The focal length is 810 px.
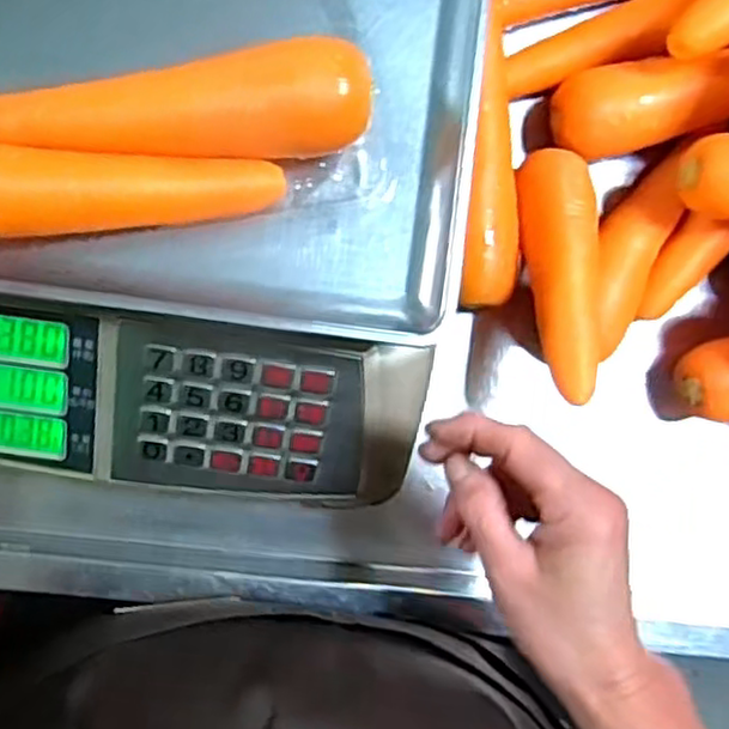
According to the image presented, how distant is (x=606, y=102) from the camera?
1.611 feet

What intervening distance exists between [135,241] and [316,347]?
0.353ft

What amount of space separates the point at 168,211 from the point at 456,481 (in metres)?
0.18

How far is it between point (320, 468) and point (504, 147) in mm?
216

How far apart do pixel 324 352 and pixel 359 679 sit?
0.16 m

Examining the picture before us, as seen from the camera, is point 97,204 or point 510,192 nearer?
point 97,204

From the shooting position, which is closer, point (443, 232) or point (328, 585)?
point (443, 232)

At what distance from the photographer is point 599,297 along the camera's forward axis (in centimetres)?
47.2

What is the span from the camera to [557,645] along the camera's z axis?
366mm

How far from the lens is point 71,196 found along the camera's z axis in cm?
34.5

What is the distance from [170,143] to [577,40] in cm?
28.7

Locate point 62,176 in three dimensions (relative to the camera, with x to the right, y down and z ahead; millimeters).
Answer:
(-134, -84, 347)

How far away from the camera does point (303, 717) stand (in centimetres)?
33.2

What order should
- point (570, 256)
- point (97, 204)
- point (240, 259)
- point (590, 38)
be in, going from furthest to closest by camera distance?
point (590, 38)
point (570, 256)
point (240, 259)
point (97, 204)

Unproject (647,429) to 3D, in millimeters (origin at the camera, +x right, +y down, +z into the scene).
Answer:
(258, 57, 782)

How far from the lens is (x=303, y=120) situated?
1.179 ft

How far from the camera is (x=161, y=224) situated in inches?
14.56

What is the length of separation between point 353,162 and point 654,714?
28.1 centimetres

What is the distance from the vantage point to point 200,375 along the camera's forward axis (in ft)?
1.40

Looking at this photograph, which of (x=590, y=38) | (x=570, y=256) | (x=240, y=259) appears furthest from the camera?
(x=590, y=38)

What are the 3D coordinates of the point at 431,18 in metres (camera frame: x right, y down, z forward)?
(0.034, -0.177, 0.411)

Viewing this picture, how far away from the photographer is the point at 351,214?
0.40m

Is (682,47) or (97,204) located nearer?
(97,204)
